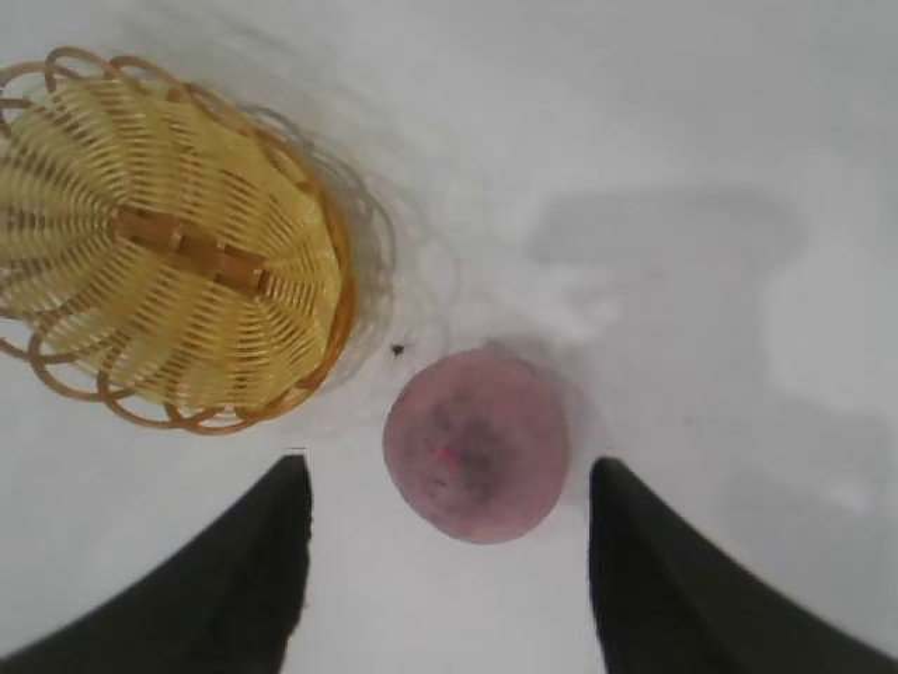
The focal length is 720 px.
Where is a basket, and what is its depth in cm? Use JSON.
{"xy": [176, 266], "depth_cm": 28.0}
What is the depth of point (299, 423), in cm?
27.9
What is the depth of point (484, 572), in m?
0.261
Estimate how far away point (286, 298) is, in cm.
26.6
